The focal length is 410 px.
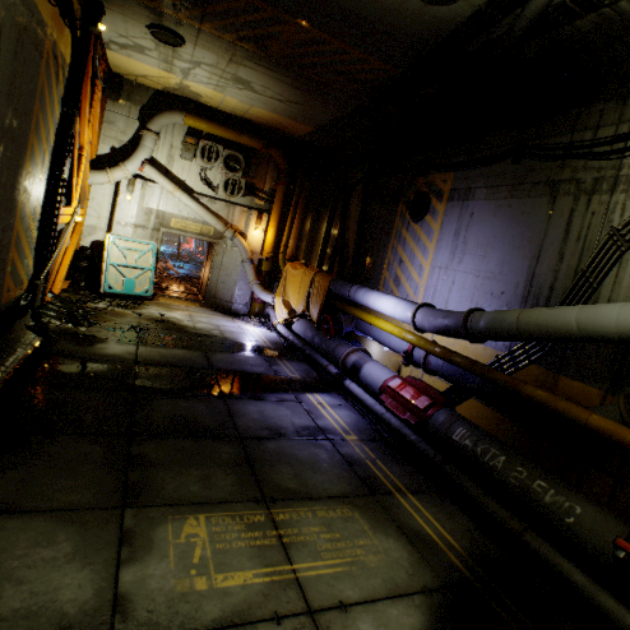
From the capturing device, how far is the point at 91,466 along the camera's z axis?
488 centimetres

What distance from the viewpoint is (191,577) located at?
3685 millimetres

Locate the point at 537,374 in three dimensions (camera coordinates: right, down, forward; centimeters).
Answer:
(378, 99, 679)

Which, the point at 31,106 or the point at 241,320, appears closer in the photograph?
the point at 31,106

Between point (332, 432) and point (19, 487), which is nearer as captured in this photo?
point (19, 487)

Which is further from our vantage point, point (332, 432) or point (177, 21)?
point (177, 21)

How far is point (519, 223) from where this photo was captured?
7514mm

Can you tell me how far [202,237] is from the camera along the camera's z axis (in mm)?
15704

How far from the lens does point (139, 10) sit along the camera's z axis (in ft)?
28.4

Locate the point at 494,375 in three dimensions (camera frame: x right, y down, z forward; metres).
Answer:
(2.81, 0.93, 6.30)

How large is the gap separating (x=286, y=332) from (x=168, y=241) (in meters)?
41.3

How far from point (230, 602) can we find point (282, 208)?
1375 cm

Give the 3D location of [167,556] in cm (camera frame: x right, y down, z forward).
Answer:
(-130, 215, 385)

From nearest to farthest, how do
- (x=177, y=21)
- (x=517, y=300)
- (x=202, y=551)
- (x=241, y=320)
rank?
(x=202, y=551) < (x=517, y=300) < (x=177, y=21) < (x=241, y=320)

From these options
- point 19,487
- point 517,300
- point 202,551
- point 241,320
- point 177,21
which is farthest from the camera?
point 241,320

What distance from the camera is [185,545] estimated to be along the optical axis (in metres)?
4.02

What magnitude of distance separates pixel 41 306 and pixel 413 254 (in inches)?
361

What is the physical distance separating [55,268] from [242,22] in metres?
7.54

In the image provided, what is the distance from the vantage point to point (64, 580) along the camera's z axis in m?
3.41

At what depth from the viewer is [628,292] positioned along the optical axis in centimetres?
564

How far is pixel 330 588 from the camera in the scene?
3867 millimetres

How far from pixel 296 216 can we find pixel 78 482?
1267 centimetres

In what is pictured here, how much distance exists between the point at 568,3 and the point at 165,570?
8.11 metres
